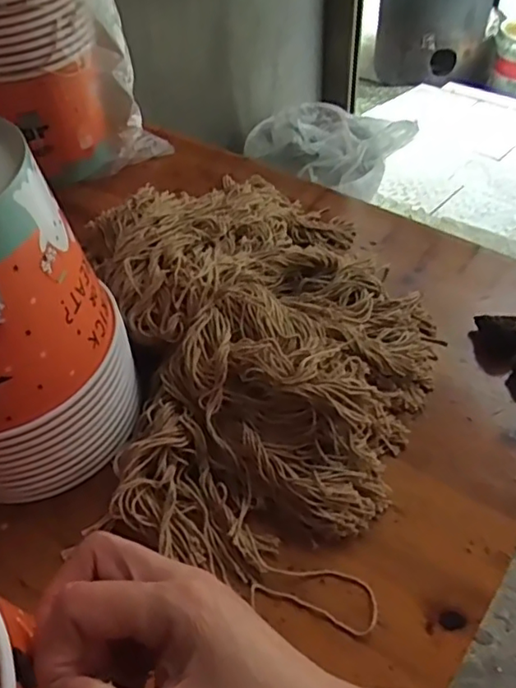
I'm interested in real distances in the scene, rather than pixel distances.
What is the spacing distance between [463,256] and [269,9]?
94.8cm

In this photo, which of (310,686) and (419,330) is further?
(419,330)

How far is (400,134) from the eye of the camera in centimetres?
120.2

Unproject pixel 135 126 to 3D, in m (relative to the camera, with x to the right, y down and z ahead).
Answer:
(-0.133, -0.235, 0.656)

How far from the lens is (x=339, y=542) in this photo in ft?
1.276

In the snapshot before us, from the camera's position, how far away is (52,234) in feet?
1.110

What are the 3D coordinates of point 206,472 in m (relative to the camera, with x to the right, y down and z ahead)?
(-0.036, 0.089, 0.410)

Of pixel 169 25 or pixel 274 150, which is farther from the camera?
pixel 274 150

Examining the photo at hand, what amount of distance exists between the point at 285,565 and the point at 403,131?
1036 mm

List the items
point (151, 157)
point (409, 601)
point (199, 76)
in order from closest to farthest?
point (409, 601)
point (151, 157)
point (199, 76)

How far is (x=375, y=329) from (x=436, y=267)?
0.125 metres

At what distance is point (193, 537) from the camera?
0.389 metres

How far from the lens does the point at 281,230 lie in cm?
56.4

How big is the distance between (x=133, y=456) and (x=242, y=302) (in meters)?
0.140

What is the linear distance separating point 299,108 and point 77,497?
103.6 centimetres

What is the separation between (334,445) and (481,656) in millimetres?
777

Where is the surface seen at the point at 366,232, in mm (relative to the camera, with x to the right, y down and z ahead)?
(106, -110, 589)

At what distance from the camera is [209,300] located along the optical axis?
0.456 m

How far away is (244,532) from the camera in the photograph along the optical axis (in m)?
0.388

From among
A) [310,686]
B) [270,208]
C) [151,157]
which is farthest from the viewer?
[151,157]

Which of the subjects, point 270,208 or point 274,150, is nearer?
point 270,208

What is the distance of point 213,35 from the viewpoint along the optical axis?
117.8 cm

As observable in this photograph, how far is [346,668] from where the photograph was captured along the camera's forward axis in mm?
340
